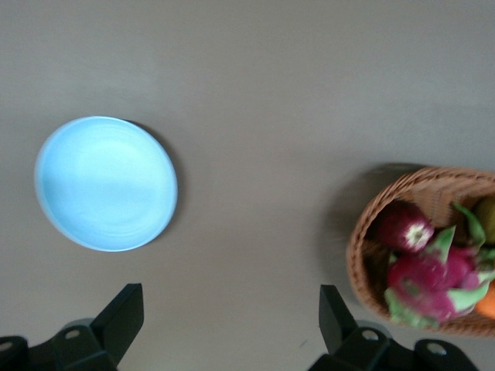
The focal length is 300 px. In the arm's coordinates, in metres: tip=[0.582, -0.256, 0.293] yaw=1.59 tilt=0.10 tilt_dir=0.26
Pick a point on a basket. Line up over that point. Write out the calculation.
Basket: pixel (435, 199)
Spot straight below the gripper: (238, 193)
Error right in the picture ≈ 0.303 m
Error up in the picture ≈ -0.013 m
Picture right, in the arm's axes = (cos(yaw), sin(yaw)) = (cos(1.59), sin(1.59)) = (-0.019, 1.000)
Picture up, in the arm's axes = (-sin(yaw), cos(yaw)) = (-1.000, -0.019)
Move = error right × picture right + error up × picture up = 0.303 × (-0.019, 1.000) + (-0.013) × (-1.000, -0.019) = (0.007, 0.303) m
Goal = tip + move = (0.582, -0.256) + (0.007, 0.303) = (0.589, 0.047) m
Distance to move = √(0.007² + 0.303²) = 0.303 m
Already lined up (within 0.02 m)? 0.303 ≥ 0.02, so no
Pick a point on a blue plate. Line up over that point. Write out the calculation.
Blue plate: pixel (105, 178)
Spot straight below the gripper: (238, 193)
Error right in the picture ≈ -0.197 m
Error up in the picture ≈ 0.029 m
Picture right, in the arm's axes = (cos(yaw), sin(yaw)) = (cos(1.59), sin(1.59)) = (-0.019, 1.000)
Picture up, in the arm's axes = (-sin(yaw), cos(yaw)) = (-1.000, -0.019)
Move = error right × picture right + error up × picture up = -0.197 × (-0.019, 1.000) + 0.029 × (-1.000, -0.019) = (-0.025, -0.198) m
Goal = tip + move = (0.582, -0.256) + (-0.025, -0.198) = (0.557, -0.454) m
Distance to move = √((-0.025)² + (-0.198)²) = 0.200 m
Already lined up (within 0.02 m)? 0.200 ≥ 0.02, so no
